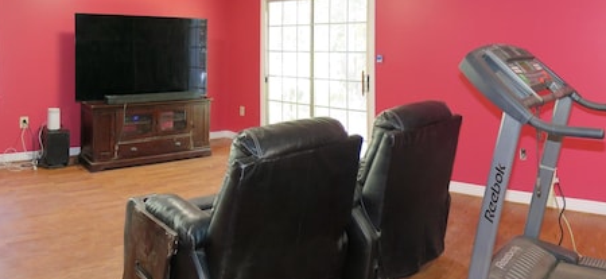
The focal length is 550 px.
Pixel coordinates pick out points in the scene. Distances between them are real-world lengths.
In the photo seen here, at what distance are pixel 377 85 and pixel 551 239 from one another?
2.62 meters

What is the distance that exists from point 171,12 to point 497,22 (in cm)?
414

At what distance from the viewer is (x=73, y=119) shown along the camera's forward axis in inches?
256

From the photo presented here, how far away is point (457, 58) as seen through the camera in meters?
5.27

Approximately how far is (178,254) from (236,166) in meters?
0.49

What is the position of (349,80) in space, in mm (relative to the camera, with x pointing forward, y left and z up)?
(6353, -537, 686)

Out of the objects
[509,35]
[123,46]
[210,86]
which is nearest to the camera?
[509,35]

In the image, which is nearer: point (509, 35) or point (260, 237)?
point (260, 237)

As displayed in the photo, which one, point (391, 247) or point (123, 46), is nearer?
point (391, 247)

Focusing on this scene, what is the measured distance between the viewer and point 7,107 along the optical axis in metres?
6.04

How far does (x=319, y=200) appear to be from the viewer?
2396 millimetres

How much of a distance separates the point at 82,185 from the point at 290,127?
371cm

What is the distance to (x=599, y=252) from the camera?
3.66 meters

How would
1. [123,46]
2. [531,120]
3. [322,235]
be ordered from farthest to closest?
[123,46]
[322,235]
[531,120]

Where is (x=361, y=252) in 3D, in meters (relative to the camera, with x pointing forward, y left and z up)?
(2.81, -0.30, -0.58)

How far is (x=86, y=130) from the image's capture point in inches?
241

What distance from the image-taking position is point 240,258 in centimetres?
220

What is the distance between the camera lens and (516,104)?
206 centimetres

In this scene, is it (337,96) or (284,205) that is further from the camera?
(337,96)

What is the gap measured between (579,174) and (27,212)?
4.54 metres

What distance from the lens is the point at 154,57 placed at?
652 cm

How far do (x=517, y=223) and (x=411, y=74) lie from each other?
1969 millimetres

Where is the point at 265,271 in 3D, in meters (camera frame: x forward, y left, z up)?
(2.31, 0.16, -0.55)
